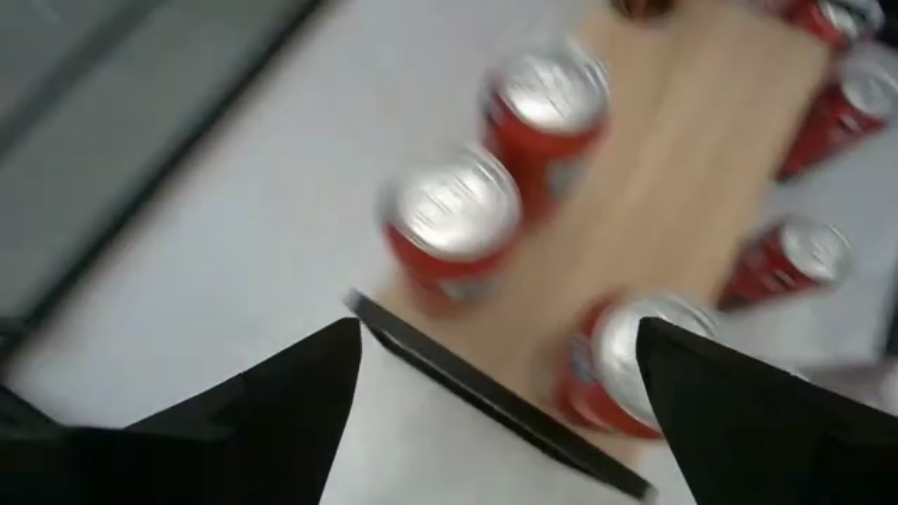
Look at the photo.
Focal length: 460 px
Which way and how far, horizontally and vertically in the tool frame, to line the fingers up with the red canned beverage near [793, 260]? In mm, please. right by 252 millimetres, down by 66 millimetres
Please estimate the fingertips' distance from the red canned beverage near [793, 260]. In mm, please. 347 millimetres
